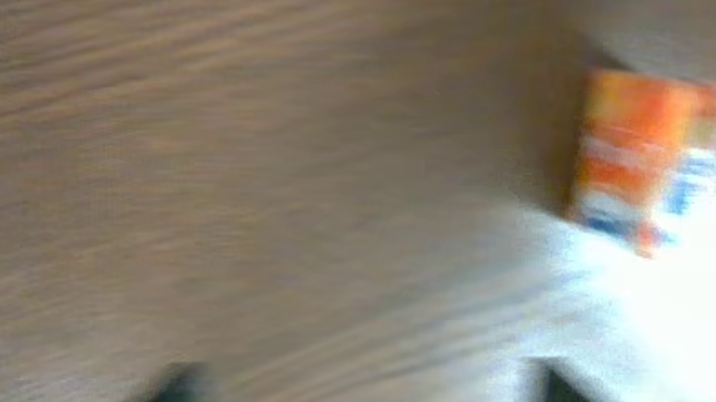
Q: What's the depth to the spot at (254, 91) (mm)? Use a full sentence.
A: From the look of it, the spot at (254, 91) is 235 millimetres from the camera.
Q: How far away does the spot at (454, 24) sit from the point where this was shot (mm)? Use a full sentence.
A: From the lens, the spot at (454, 24) is about 246 millimetres away.
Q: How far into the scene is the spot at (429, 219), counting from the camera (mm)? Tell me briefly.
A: The depth of the spot at (429, 219) is 268 millimetres.
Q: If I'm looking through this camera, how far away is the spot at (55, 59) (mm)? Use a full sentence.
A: Seen from the camera, the spot at (55, 59) lies at a depth of 216 millimetres.
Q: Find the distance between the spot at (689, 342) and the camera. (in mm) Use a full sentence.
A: The spot at (689, 342) lies at roughly 326 millimetres from the camera.
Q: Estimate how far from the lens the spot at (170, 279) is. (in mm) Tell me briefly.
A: The spot at (170, 279) is at a depth of 248 millimetres.
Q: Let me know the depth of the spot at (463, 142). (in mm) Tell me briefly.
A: The spot at (463, 142) is at a depth of 262 millimetres.
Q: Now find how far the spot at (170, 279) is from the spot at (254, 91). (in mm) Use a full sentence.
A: Measured in 3D, the distance from the spot at (254, 91) to the spot at (170, 279) is 85 millimetres.
